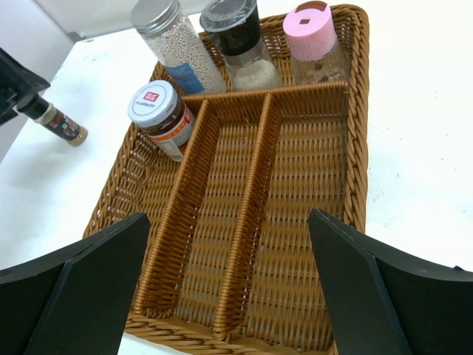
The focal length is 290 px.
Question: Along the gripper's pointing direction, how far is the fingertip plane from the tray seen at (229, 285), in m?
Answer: 0.008m ahead.

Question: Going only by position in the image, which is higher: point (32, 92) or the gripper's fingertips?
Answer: In the image, point (32, 92) appears higher than the gripper's fingertips.

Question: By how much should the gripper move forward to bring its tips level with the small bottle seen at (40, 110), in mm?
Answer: Still 296mm.

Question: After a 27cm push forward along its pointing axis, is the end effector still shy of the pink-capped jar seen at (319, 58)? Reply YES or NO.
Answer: NO

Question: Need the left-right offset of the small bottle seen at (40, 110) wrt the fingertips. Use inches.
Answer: For the small bottle seen at (40, 110): 12.0in left.

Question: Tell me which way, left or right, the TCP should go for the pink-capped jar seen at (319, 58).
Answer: The pink-capped jar seen at (319, 58)? right.

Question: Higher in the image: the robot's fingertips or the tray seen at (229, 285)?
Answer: The robot's fingertips are higher in the image.

